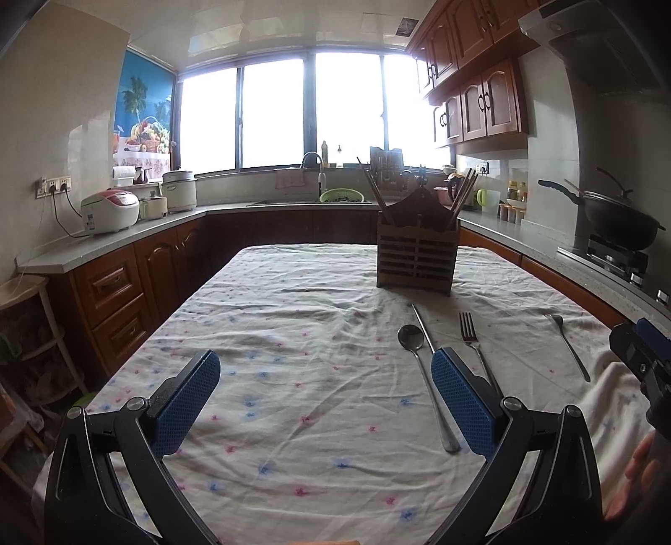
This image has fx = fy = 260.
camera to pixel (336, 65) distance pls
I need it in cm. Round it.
Approx. 182 cm
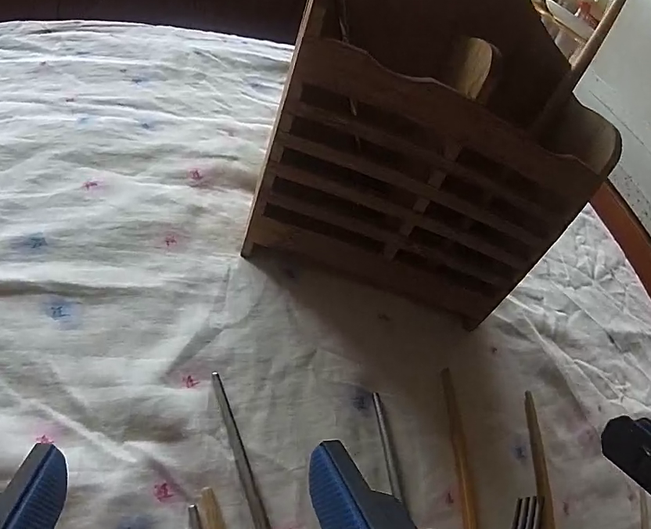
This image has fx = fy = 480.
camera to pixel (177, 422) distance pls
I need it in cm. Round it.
Approx. 17 cm
